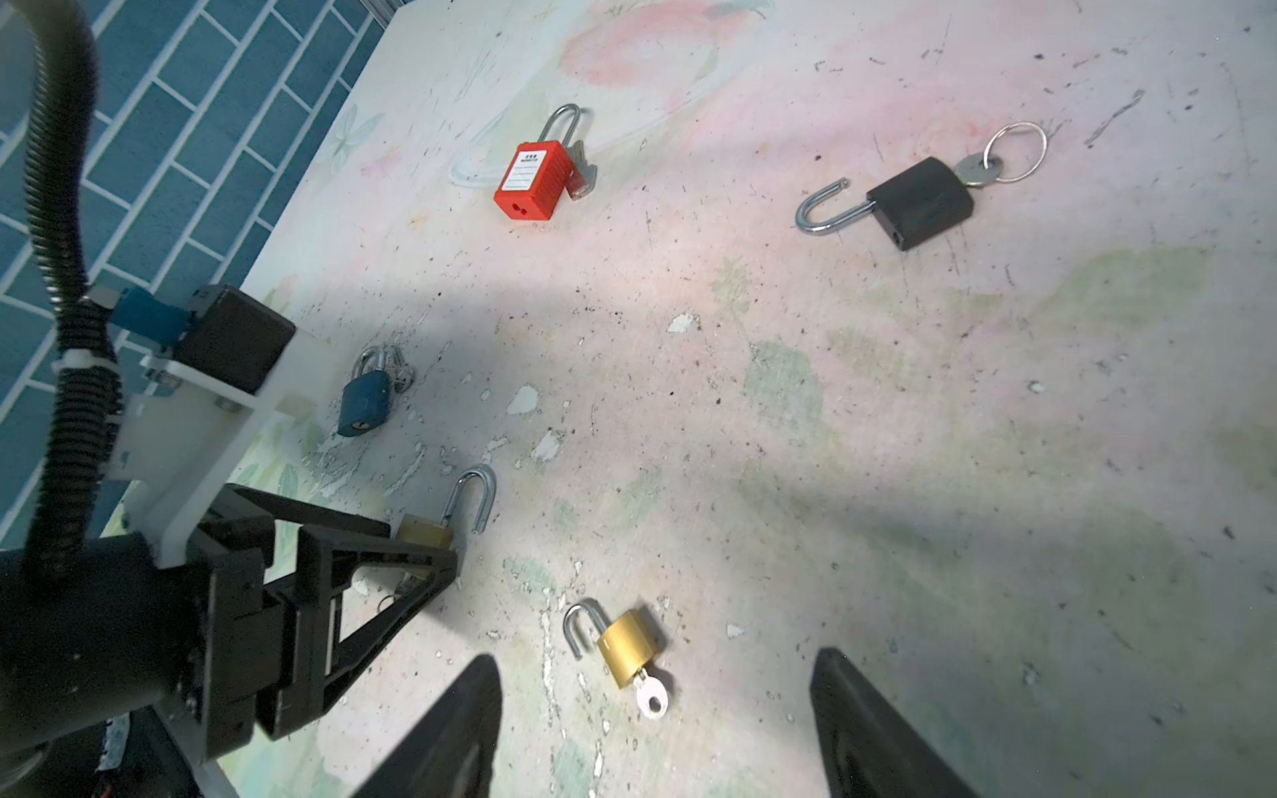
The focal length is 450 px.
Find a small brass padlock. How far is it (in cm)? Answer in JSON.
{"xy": [627, 644], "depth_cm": 17.9}
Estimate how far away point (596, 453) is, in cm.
22.8
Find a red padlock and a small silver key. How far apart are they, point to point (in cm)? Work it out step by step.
Red padlock: at (547, 170), depth ≈ 29.8 cm
Small silver key: at (968, 170), depth ≈ 19.2 cm
Offset across the image ≈ 21.1 cm
Depth offset = 29.8 - 19.2 = 10.6 cm
Straight-line distance = sqrt(offset across the image^2 + depth offset^2) = sqrt(21.1^2 + 10.6^2) = 23.6 cm
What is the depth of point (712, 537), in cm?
19.0
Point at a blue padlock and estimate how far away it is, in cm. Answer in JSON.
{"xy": [379, 375], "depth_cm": 31.4}
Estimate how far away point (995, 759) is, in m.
0.132
